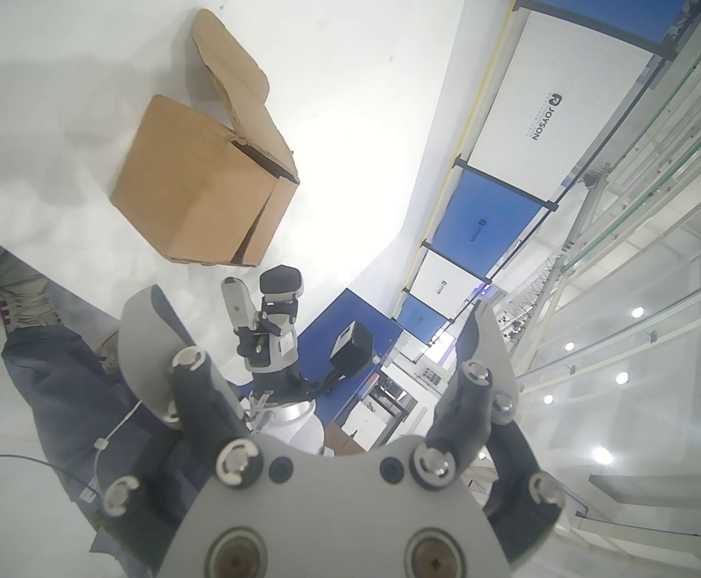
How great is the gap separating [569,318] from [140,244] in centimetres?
691.8

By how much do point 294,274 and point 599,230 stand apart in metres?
6.324

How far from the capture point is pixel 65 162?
0.147 m

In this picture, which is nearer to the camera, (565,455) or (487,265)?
(487,265)

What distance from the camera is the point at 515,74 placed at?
7.280 feet

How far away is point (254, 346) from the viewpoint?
268 millimetres

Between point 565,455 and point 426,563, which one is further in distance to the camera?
point 565,455

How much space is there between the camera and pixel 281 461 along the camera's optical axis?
6.0cm

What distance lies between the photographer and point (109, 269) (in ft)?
0.681

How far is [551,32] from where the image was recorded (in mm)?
1856

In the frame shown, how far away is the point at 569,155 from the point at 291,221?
3.106 meters

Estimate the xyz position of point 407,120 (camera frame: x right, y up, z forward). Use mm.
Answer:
(114, 289, 440)

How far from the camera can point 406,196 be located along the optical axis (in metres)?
0.654

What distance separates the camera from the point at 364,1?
0.778ft

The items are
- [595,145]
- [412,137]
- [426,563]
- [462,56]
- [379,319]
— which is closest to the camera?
[426,563]

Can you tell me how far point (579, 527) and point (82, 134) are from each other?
7.332 metres

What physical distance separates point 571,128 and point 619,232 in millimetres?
3440

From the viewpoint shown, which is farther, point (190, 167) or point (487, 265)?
point (487, 265)

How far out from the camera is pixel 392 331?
2.416 feet

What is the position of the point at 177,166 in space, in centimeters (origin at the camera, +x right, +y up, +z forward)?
(-9.9, 7.4, 15.4)

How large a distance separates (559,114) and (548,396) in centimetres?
555.9

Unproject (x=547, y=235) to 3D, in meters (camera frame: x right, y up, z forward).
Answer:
(3.967, 1.032, 4.881)

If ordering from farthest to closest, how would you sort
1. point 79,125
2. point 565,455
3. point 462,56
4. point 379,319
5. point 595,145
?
1. point 565,455
2. point 595,145
3. point 462,56
4. point 379,319
5. point 79,125
